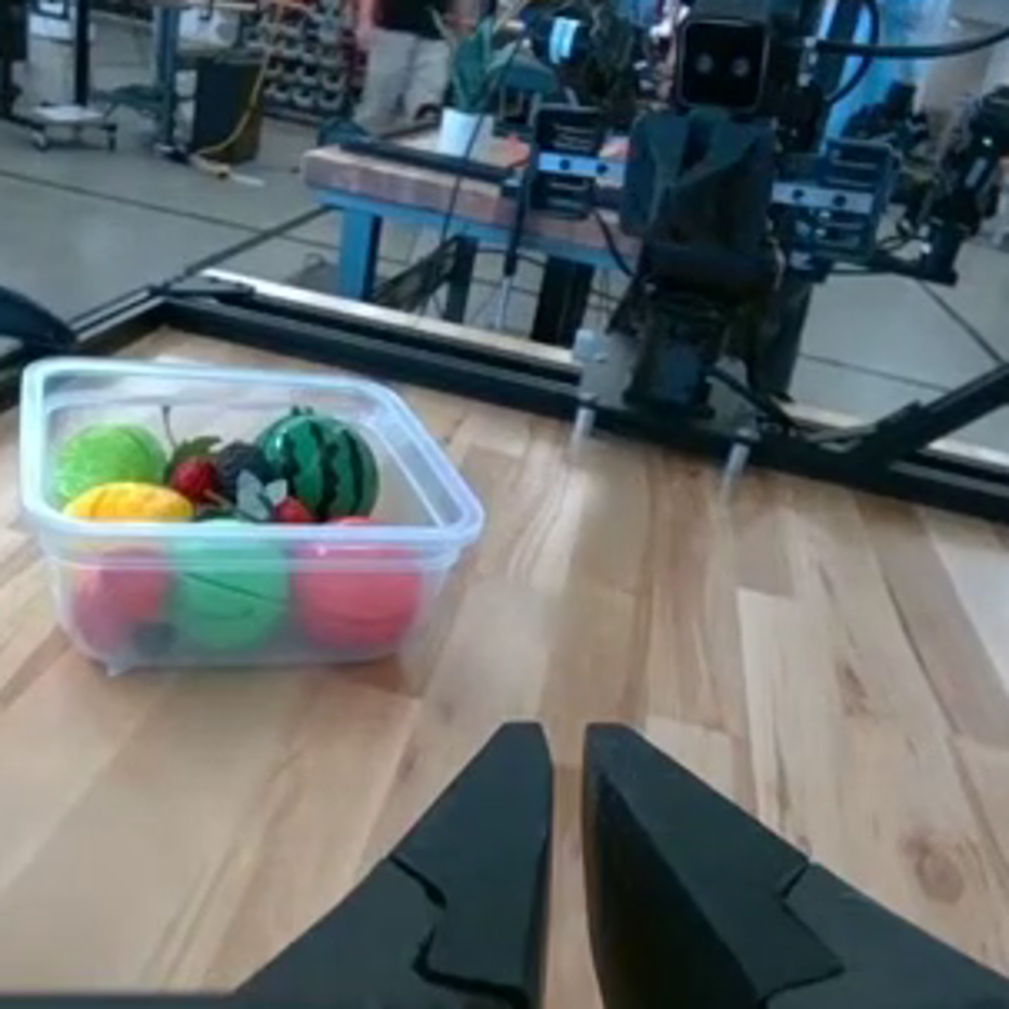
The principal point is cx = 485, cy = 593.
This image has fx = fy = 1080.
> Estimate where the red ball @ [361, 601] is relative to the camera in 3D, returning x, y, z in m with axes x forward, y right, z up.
(0.406, -0.046, -0.003)
